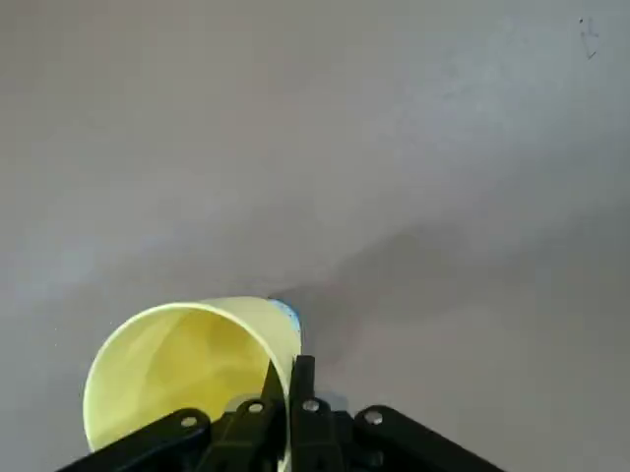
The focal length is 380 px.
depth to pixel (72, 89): 34.7 centimeters
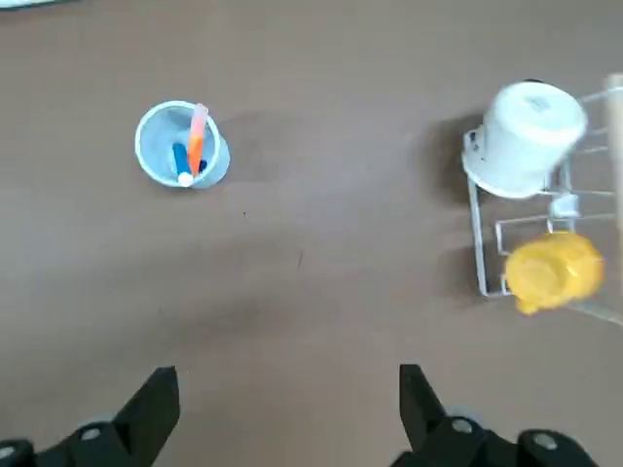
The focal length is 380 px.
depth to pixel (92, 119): 48.7 centimeters
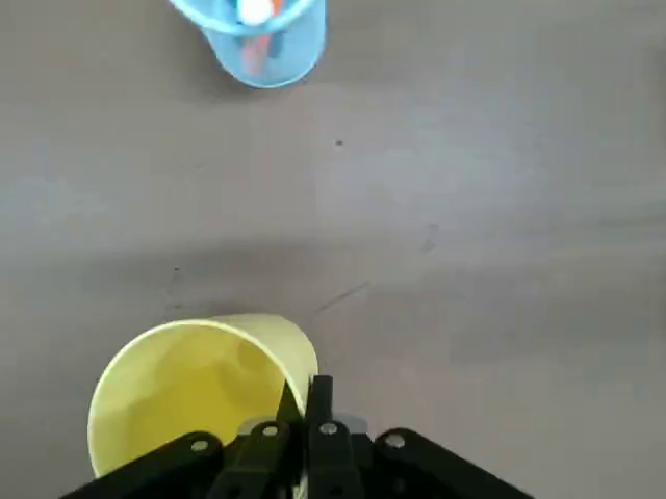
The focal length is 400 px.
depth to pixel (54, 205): 29.9 centimeters
